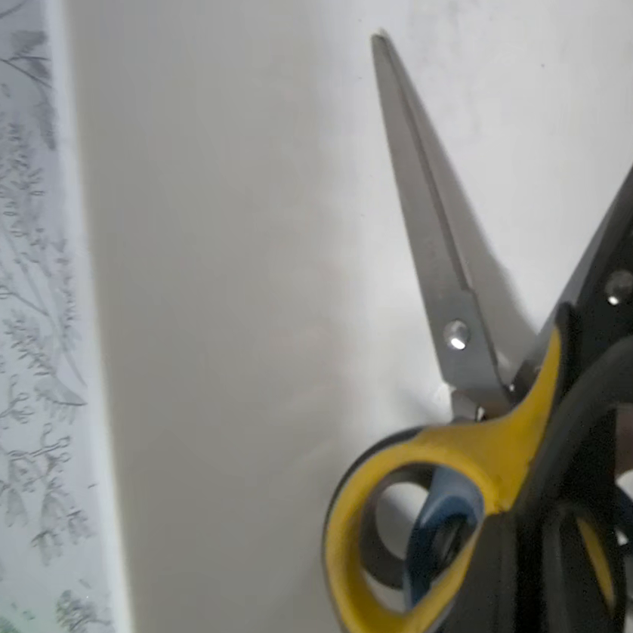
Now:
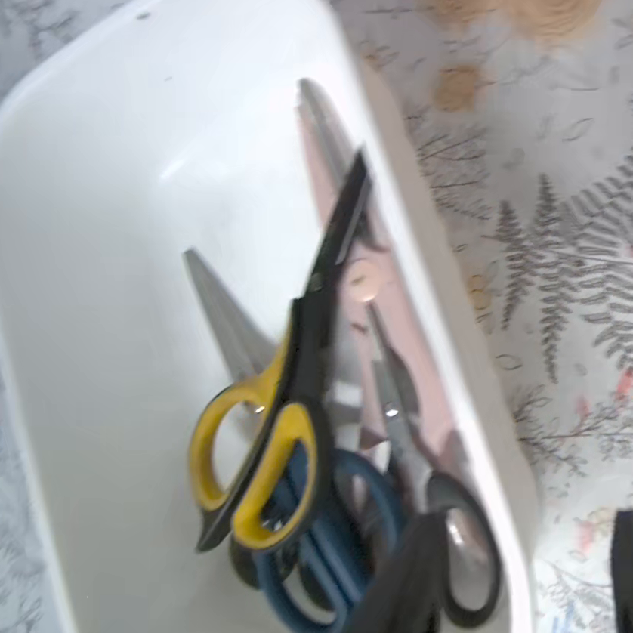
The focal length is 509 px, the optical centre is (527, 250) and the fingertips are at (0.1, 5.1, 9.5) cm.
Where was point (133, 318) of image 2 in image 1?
[272, 116]
